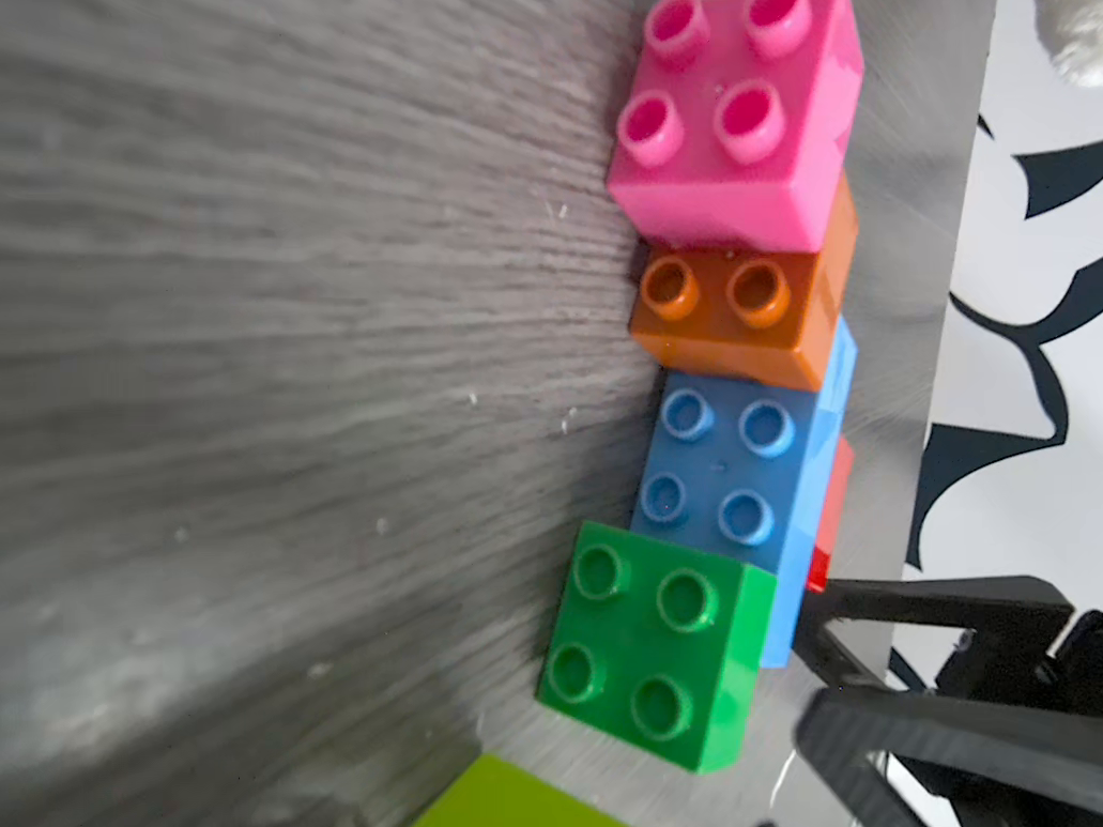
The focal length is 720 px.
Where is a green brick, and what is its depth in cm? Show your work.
Location: (645, 649)
Edge pixels: (554, 623), (755, 676)
Apparent size = sqrt((755 - 554)**2 + (676 - 623)**2) = 208 px
Physical size ~ 3.3 cm
Depth = focal length * physical size / apparent size = 720 * 3.3 / 208 = 11.4 cm
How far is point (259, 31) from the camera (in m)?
0.063
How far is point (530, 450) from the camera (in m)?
0.109
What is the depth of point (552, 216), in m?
0.104
